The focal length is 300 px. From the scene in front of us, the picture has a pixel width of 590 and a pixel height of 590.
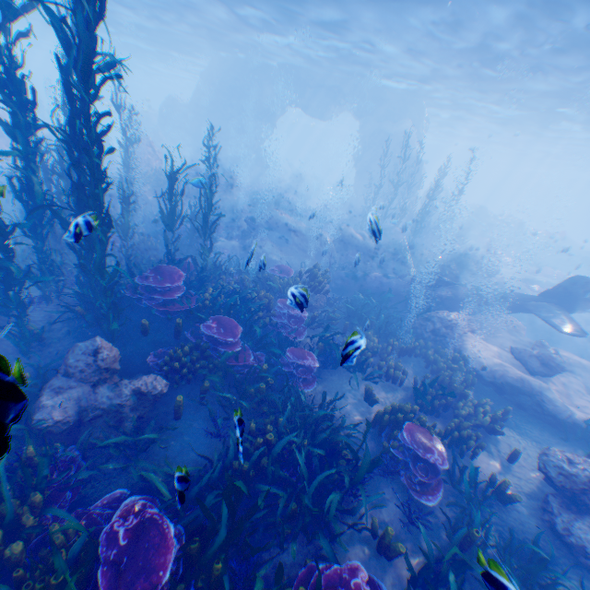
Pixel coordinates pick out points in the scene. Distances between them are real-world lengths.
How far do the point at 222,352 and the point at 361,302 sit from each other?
611 centimetres

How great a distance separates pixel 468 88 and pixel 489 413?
25.8 m

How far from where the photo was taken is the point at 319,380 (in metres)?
8.62

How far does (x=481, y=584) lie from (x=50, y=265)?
1129cm

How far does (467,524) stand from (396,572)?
1.70 meters

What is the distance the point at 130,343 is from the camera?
24.7ft

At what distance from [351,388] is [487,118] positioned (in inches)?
1439

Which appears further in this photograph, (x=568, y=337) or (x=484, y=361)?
(x=568, y=337)

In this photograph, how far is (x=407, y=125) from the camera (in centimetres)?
2895

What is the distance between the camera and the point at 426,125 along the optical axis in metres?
32.7

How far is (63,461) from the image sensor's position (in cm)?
511

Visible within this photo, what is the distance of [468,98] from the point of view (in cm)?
2564

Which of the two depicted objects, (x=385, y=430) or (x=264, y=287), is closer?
(x=385, y=430)

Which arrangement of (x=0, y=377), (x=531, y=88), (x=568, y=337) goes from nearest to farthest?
(x=0, y=377), (x=568, y=337), (x=531, y=88)

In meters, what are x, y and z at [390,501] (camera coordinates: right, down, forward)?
(1.90, 4.12, 5.87)

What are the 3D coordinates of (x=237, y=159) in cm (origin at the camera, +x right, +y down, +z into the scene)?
(-644, -1520, 3297)

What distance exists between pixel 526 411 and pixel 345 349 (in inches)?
366

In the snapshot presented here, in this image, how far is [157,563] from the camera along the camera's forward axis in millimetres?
3570

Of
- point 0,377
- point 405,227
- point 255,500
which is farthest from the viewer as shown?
point 405,227

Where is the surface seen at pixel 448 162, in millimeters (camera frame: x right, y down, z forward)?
(12561, -10826, 24141)

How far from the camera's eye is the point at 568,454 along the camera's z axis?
643 cm

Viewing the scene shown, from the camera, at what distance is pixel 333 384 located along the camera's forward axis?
8.57 meters
